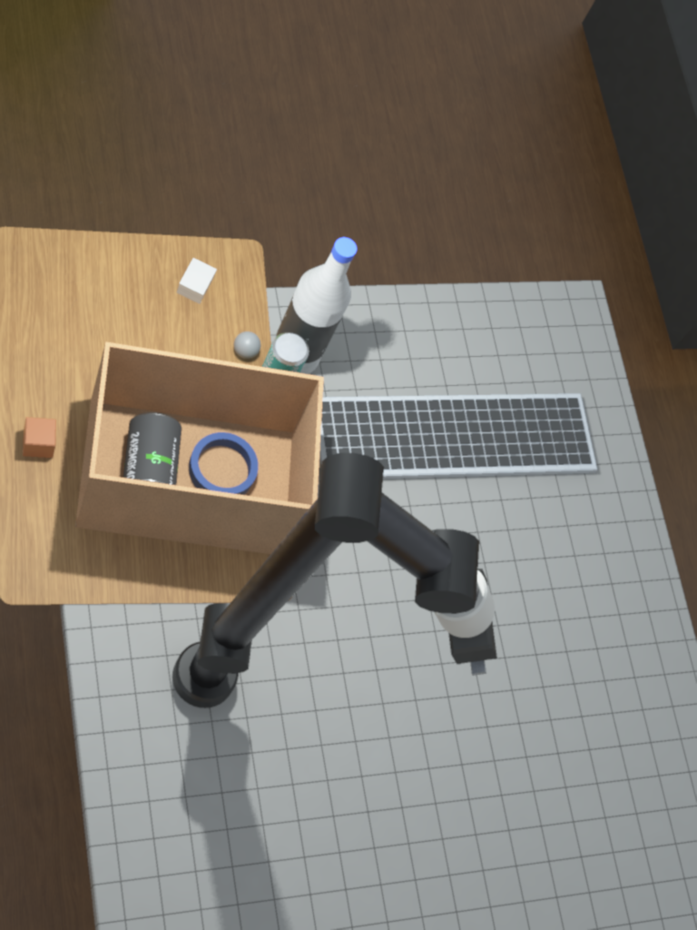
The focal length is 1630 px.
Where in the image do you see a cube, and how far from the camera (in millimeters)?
(39, 437), 2233 millimeters

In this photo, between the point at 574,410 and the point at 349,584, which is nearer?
the point at 349,584

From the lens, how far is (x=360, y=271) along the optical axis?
11.237 ft

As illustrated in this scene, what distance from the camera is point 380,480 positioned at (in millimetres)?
1642

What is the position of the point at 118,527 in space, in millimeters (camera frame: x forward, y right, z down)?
(2229, -315, 85)

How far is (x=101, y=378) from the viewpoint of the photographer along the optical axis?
2.150 meters

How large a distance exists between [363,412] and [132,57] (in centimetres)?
143.9

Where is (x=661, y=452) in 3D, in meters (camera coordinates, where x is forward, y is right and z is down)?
(3.428, 0.658, -0.026)

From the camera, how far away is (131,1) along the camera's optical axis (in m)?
3.565

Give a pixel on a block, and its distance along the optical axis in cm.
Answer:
[196,281], 241.6 cm

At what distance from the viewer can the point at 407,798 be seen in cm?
219.8

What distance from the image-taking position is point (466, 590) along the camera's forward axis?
1690 millimetres

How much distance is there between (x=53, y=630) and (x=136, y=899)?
953 mm

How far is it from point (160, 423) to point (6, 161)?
1282 millimetres

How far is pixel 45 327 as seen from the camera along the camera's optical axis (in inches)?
92.59

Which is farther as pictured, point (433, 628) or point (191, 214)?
point (191, 214)

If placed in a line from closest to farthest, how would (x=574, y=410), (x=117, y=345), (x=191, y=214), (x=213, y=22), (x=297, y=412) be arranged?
1. (x=117, y=345)
2. (x=297, y=412)
3. (x=574, y=410)
4. (x=191, y=214)
5. (x=213, y=22)

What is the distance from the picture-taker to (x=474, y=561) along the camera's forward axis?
1713mm

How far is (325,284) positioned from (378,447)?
28.4 centimetres
